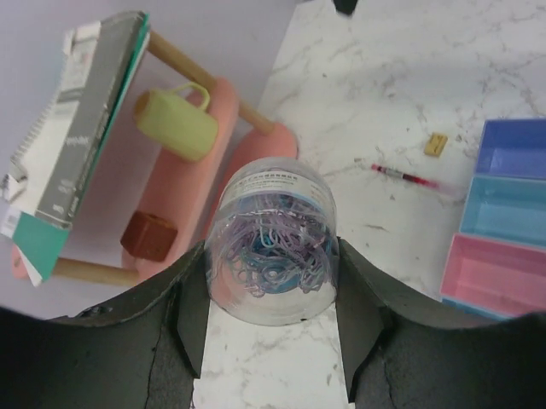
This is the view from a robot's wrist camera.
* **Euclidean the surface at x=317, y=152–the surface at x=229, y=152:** 8.7 inches.
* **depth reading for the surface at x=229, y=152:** 30.2 inches.
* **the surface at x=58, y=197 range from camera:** 14.4 inches.
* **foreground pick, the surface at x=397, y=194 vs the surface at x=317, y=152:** The surface at x=397, y=194.
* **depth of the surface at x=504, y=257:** 16.0 inches.
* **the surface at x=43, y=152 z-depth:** 16.9 inches.
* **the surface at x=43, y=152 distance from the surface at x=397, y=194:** 19.9 inches.
